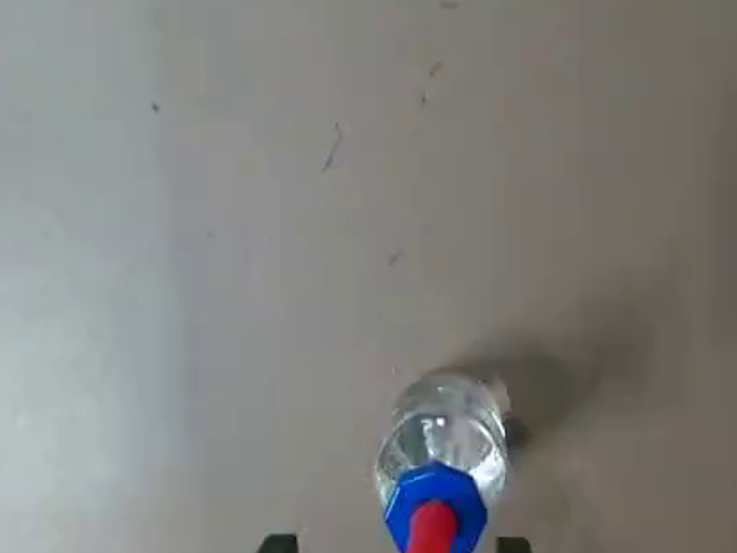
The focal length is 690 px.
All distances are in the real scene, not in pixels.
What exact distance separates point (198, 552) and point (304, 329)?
0.446 ft

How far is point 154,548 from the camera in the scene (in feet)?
1.212

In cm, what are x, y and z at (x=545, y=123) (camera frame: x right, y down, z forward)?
(8.1, -7.0, 31.6)

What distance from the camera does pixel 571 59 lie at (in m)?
0.311

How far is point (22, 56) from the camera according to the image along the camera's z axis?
345mm

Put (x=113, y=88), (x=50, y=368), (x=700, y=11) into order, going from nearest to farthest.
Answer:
(x=700, y=11) → (x=113, y=88) → (x=50, y=368)

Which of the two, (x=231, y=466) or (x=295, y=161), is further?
(x=231, y=466)

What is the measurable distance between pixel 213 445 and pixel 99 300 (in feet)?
0.300

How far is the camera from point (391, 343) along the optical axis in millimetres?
338

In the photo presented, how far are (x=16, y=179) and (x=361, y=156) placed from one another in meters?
0.168

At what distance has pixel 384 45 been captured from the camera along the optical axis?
32.2 centimetres

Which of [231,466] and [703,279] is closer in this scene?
[703,279]

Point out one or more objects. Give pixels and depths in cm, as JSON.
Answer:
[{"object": "dropper bottle", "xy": [439, 466], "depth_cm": 24.1}]

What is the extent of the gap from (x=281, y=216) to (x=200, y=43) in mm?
86

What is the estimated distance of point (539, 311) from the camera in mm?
326

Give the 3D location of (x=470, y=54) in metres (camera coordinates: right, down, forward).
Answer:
(0.047, -0.100, 0.317)

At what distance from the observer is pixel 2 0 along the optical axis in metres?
0.343

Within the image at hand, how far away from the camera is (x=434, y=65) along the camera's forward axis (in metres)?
0.320
